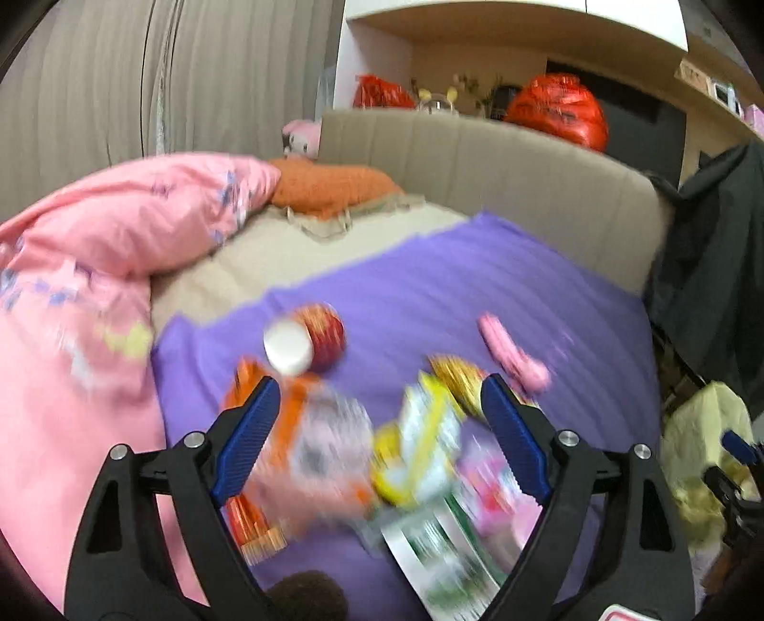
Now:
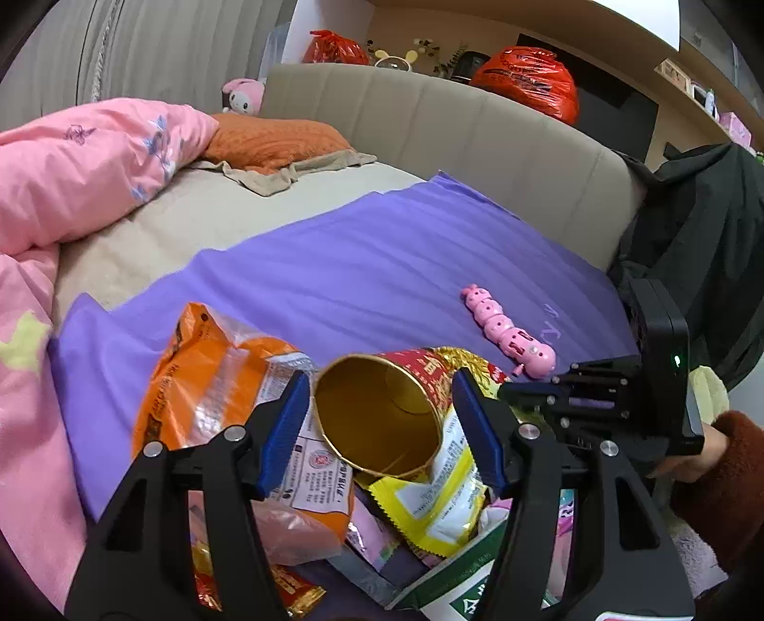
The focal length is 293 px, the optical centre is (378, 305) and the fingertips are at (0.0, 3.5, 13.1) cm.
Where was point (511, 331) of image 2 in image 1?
[512, 353]
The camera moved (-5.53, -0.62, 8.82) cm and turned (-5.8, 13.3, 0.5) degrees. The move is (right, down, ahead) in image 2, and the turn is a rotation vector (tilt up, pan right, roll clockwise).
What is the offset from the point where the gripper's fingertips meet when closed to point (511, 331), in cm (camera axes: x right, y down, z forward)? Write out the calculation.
Same point in image 1: (512, 353)
Lens distortion: small
With the camera's turn undone = (512, 353) rotated by (5.8, -13.3, -0.5) degrees = (436, 320)
Shift in x = 436 − 511 = -75 px
Pixels from centre = 436 − 378 = 58 px
Depth = (focal length × move right − pixels from centre × move ahead) / shift = (293 × (-5.53) − 58 × 8.82) / (-75) = (-1620.29 − 511.56) / (-75) = -2131.85 / (-75) = 28.4 cm
Right of the camera ≈ 13.9 cm
Down from the camera ≈ 2.8 cm
From the fingertips = (right, down, depth) − fingertips = (13.9, 2.8, 28.4) − (0.0, 3.5, 13.1) = (13.9, -0.7, 15.3) cm
Between the fingers? no
